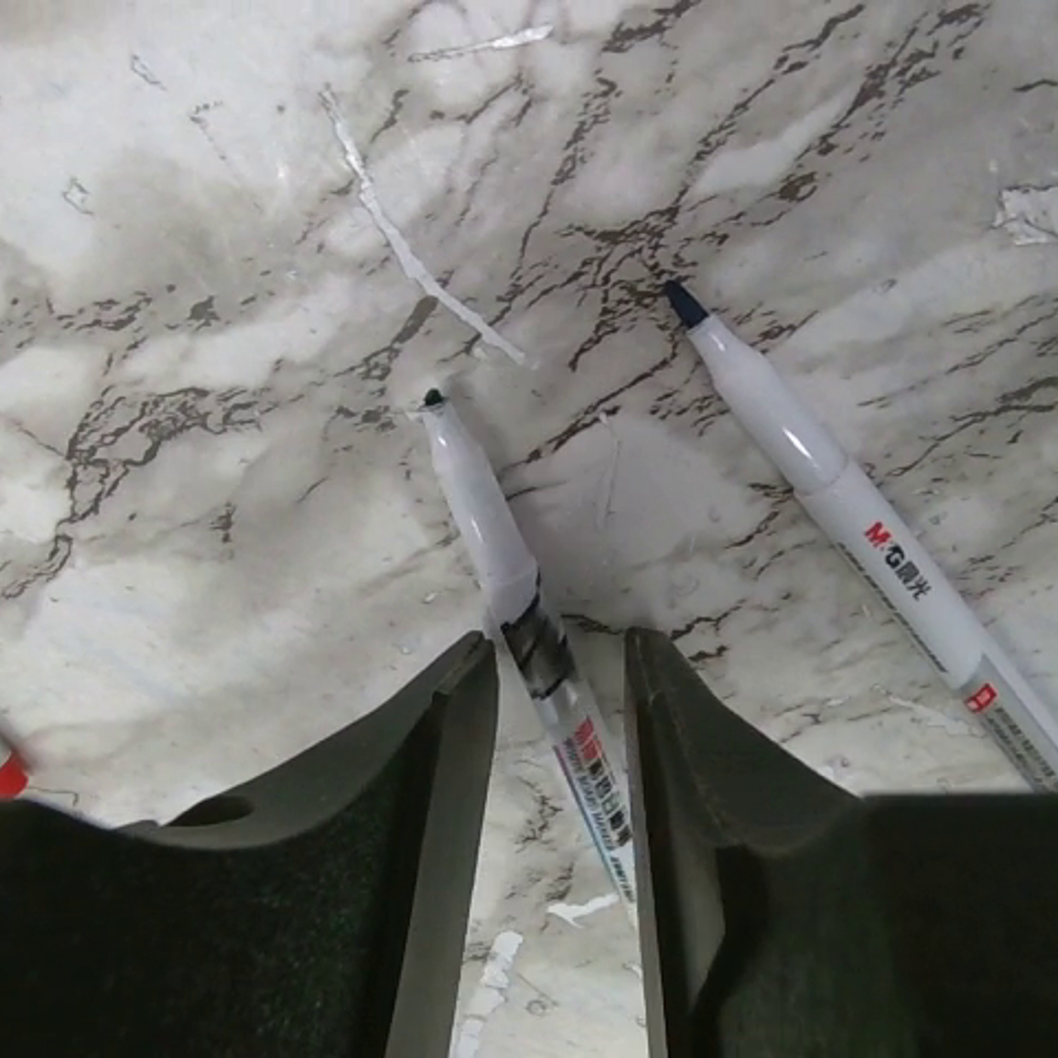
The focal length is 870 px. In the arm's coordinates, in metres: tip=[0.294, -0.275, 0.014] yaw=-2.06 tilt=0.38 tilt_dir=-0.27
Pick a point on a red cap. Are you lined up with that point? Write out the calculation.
Red cap: at (7, 776)
Going straight down, the gripper lands at: (559, 647)
Gap right in the image ≈ -0.114 m
Gap up in the image ≈ -0.037 m
Image right, in the arm's axes = (cos(yaw), sin(yaw)) = (cos(-2.06), sin(-2.06)) = (-0.470, -0.883)
Image up, in the arm's axes = (-sin(yaw), cos(yaw)) = (0.883, -0.470)
Move = gap right × image right + gap up × image up = -0.114 × (-0.470, -0.883) + (-0.037) × (0.883, -0.470) = (0.021, 0.118) m
New position = tip + move = (0.294, -0.275) + (0.021, 0.118) = (0.315, -0.157) m
Distance to move = √(0.021² + 0.118²) = 0.120 m
Lined up (within 0.02 m)? 0.120 ≥ 0.02, so no
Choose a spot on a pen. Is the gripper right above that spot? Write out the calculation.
Pen: at (829, 483)
Going straight down, the gripper lands at: (559, 647)
Gap right in the image ≈ 0.040 m
Gap up in the image ≈ 0.036 m
Image right, in the arm's axes = (cos(yaw), sin(yaw)) = (cos(-2.06), sin(-2.06)) = (-0.470, -0.883)
Image up, in the arm's axes = (-sin(yaw), cos(yaw)) = (0.883, -0.470)
Move = gap right × image right + gap up × image up = 0.040 × (-0.470, -0.883) + 0.036 × (0.883, -0.470) = (0.013, -0.052) m
New position = tip + move = (0.294, -0.275) + (0.013, -0.052) = (0.307, -0.327) m
Distance to move = √(0.013² + (-0.052)²) = 0.054 m
Lined up (within 0.02 m)? 0.054 ≥ 0.02, so no
